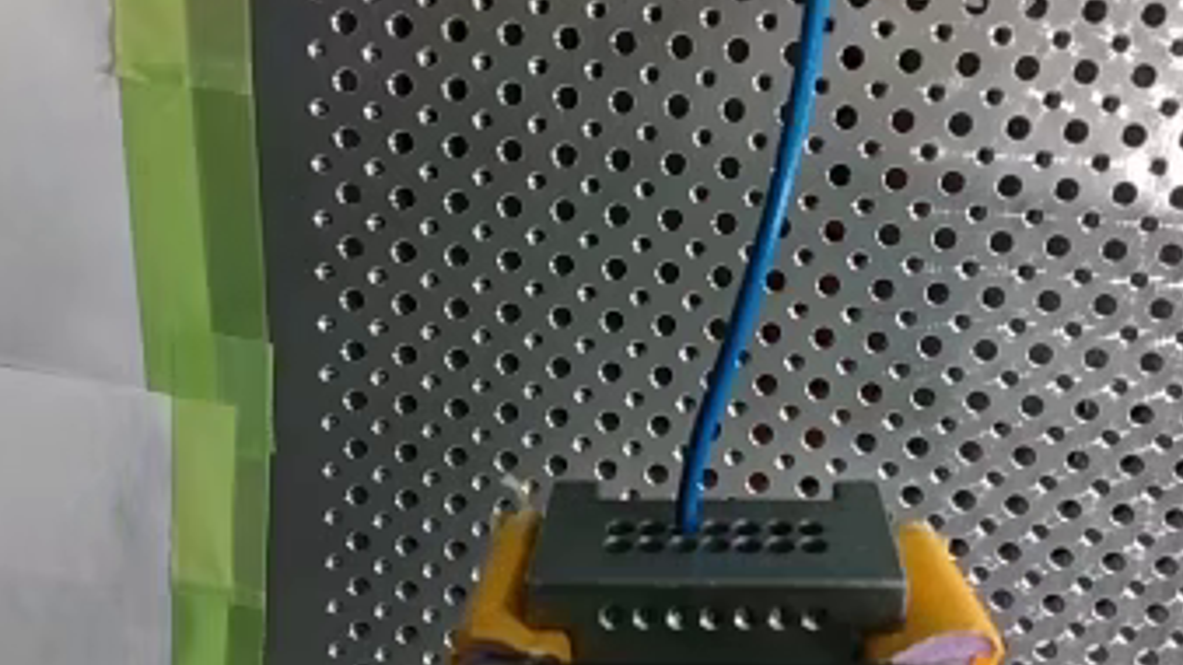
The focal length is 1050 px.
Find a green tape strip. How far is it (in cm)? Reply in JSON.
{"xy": [183, 43], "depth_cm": 38.2}
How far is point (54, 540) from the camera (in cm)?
44.5
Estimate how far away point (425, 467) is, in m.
0.421
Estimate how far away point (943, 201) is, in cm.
38.0
